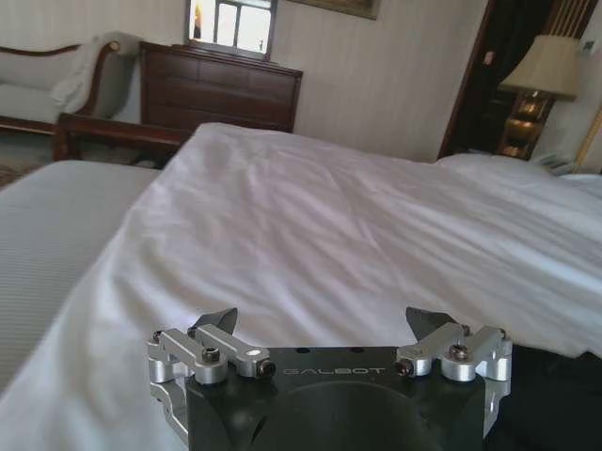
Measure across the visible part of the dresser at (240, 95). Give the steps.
Physical size ~ 112.7 cm
Edges: (141, 81), (296, 104)
Size in the image = sqrt((296 - 141)**2 + (104 - 81)**2) = 157 px
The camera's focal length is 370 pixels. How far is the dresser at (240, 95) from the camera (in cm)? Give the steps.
Depth = focal length * physical size / size in the image = 370 * 112.7 / 157 = 265.6 cm
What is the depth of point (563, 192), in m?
1.144
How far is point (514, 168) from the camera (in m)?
1.398
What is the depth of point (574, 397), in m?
0.384
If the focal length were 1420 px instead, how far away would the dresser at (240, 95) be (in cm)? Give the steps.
Depth = focal length * physical size / size in the image = 1420 * 112.7 / 157 = 1019.3 cm
